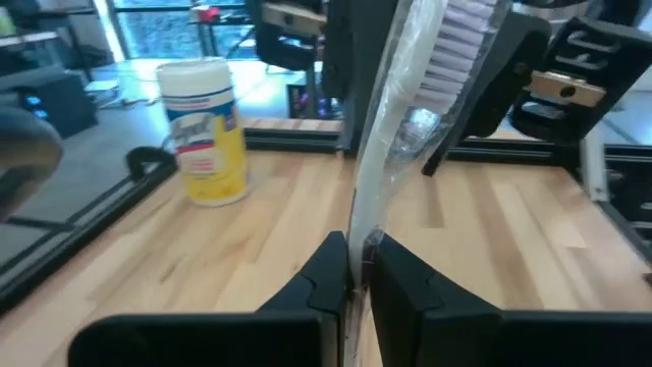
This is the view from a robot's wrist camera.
depth of the slim white toothbrush @ (x=378, y=141)
Report lengths in centimeters. Digits only. -> 8.5
Camera-wise, the surface at (x=335, y=259) or the surface at (x=185, y=215), which is closer? -> surface at (x=335, y=259)
I want to know how far the surface at (x=182, y=17) is from the camera. Report lengths in centimeters. Digits only. -> 453.5
how far apart the slim white toothbrush @ (x=378, y=141) and the surface at (x=335, y=259)
Report lengths in centimeters. Digits only. -> 3.2
Determine the distance from the surface at (x=538, y=208) to the surface at (x=109, y=292). Report lengths in centimeters. Digits only. -> 59.4
Tell me: the surface at (x=109, y=292) or the surface at (x=221, y=187), which is nearer the camera? -> surface at (x=109, y=292)
